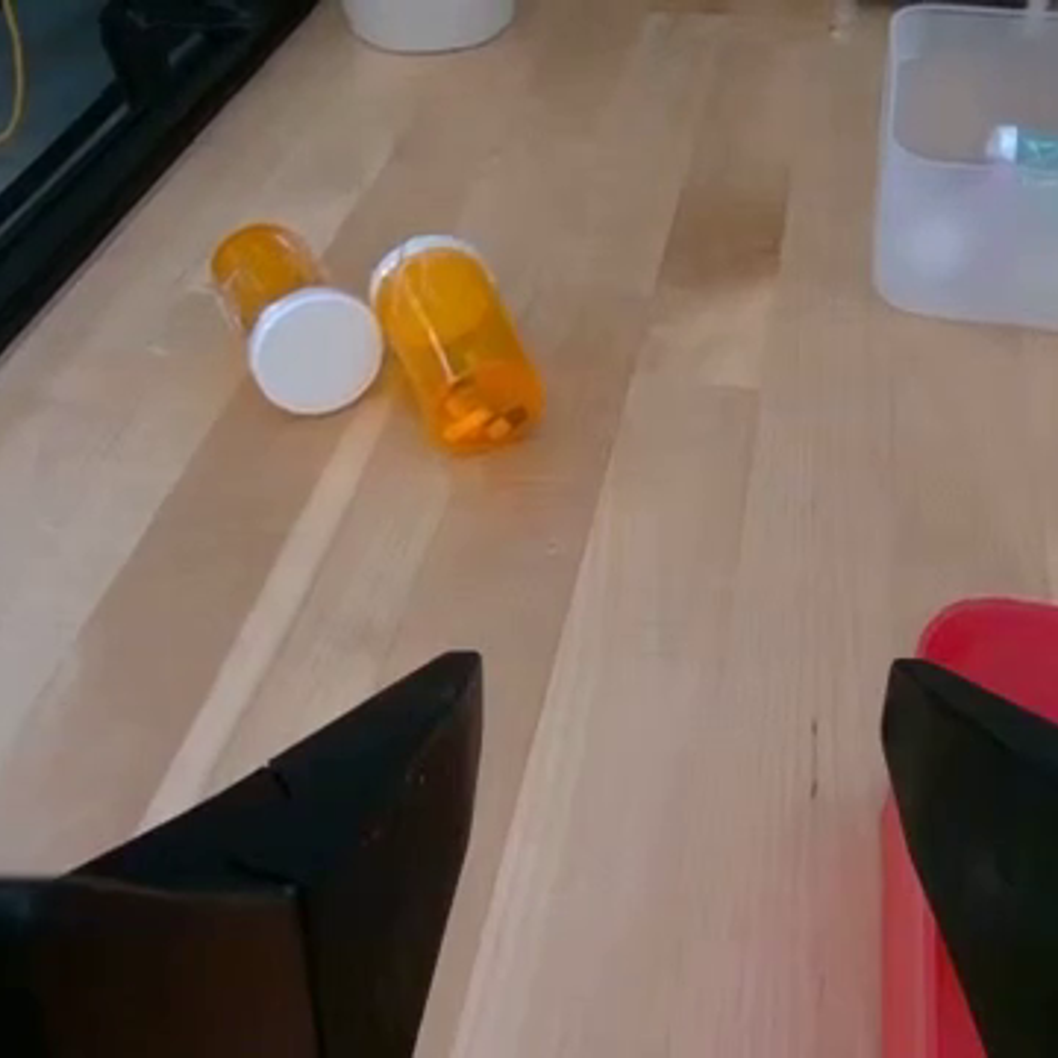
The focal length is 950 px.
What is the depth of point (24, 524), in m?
0.31
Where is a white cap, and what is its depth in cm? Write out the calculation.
Position in the image: (315, 348)
Opposite edges: (248, 351), (380, 351)
Size in the image = 380 - 248 = 132 px
Real size ≈ 4.4 cm
Distance from the camera = focal length * real size / size in the image = 950 * 4.4 / 132 = 31.7 cm
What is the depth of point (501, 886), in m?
0.23
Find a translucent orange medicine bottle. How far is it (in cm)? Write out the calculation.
Position in the image: (439, 307)
Opposite edges: (407, 242), (502, 444)
Size in the image = sqrt((502 - 407)^2 + (444 - 242)^2) = 223 px
Real size ≈ 7.7 cm
Distance from the camera = focal length * real size / size in the image = 950 * 7.7 / 223 = 32.8 cm
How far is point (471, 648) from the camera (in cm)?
27.7
